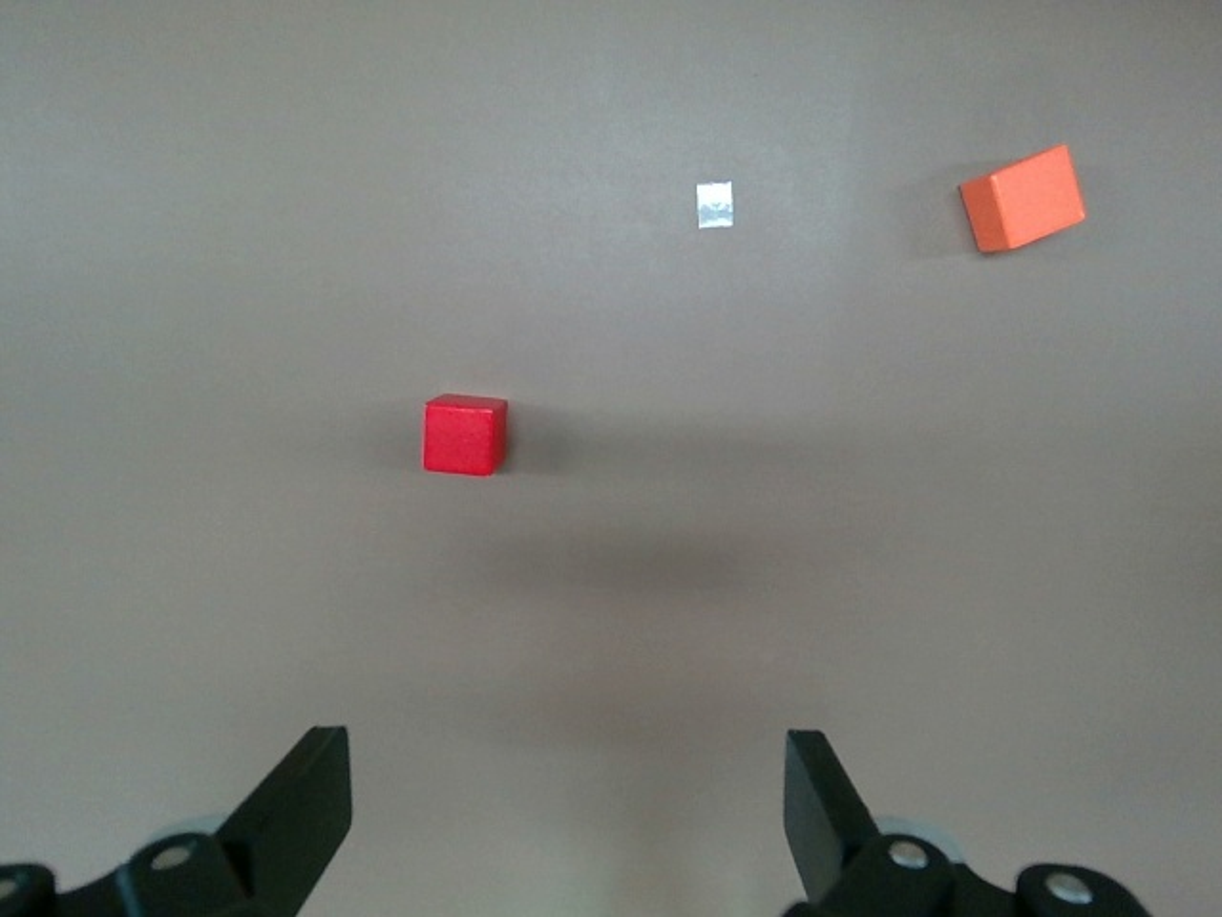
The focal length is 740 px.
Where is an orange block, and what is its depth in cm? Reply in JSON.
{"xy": [1024, 201], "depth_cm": 45.8}
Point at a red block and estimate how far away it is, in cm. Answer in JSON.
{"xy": [464, 425], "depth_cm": 50.5}
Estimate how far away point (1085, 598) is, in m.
0.57
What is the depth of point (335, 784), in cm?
15.0
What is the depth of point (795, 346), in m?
0.53
